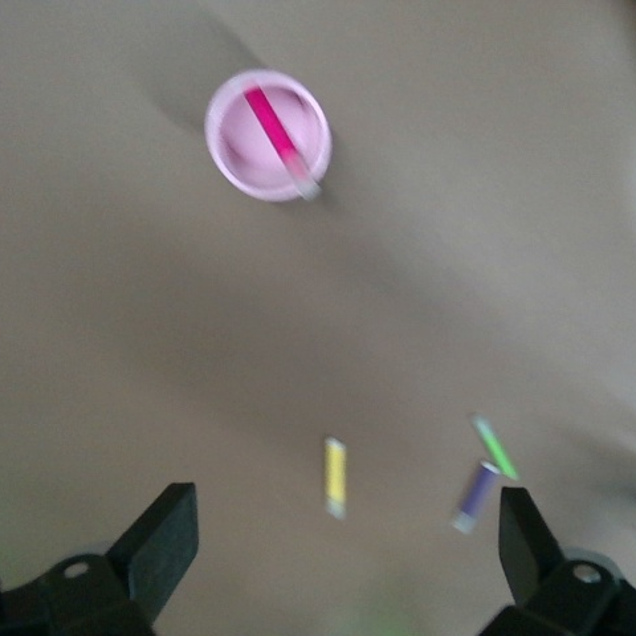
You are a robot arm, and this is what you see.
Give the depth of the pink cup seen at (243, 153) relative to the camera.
Approximately 47.4 cm.
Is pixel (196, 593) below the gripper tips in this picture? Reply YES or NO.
YES.
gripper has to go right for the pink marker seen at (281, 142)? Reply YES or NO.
NO.
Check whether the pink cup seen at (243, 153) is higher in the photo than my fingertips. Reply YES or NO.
YES.
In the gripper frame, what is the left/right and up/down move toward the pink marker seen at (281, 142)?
Left by 7.1 cm, up by 18.6 cm.
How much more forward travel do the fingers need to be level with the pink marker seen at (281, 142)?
Approximately 26.7 cm.
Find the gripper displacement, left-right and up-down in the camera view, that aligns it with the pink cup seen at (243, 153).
Left by 11.9 cm, up by 19.2 cm.
